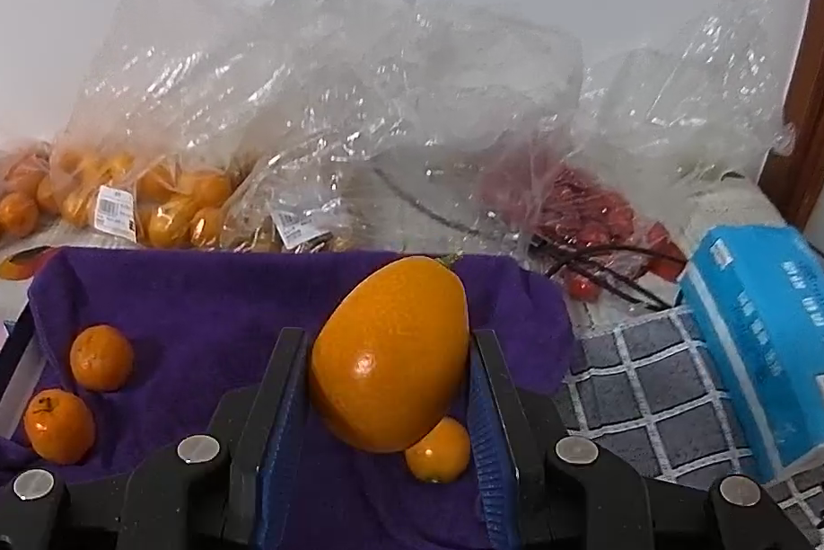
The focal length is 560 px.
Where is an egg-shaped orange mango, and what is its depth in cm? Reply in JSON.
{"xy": [389, 353], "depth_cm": 10.0}
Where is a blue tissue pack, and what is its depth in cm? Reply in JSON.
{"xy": [782, 358], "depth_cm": 22.9}
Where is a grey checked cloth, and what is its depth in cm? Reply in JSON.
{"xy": [705, 432], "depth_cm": 25.2}
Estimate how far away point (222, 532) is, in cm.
6.4
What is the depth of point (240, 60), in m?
0.39
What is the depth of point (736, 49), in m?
0.34
